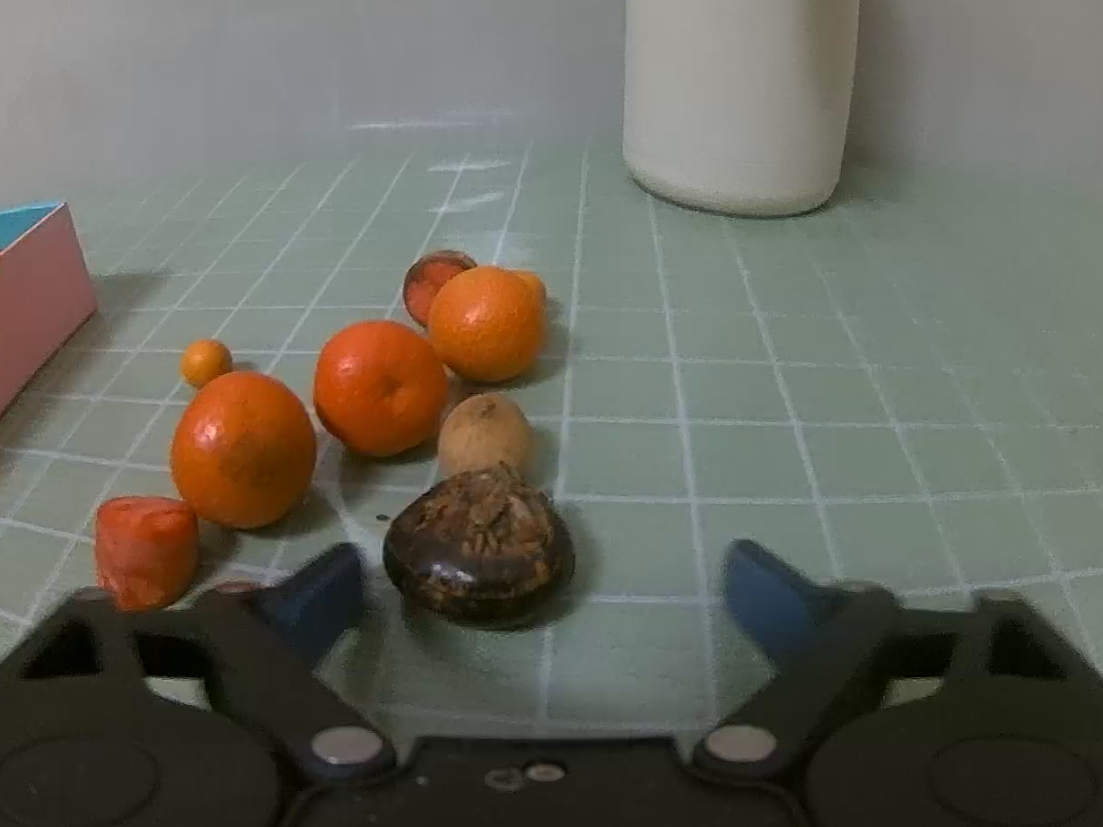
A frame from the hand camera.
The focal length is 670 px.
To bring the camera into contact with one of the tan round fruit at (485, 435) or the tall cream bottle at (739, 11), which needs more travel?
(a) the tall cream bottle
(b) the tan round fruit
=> a
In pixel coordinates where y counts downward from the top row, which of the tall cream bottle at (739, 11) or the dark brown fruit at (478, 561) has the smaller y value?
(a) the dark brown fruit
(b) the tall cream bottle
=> b
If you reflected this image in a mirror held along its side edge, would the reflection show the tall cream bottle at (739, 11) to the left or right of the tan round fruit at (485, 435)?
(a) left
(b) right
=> a
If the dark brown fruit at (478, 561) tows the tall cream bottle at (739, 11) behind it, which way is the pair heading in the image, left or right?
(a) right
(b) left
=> b
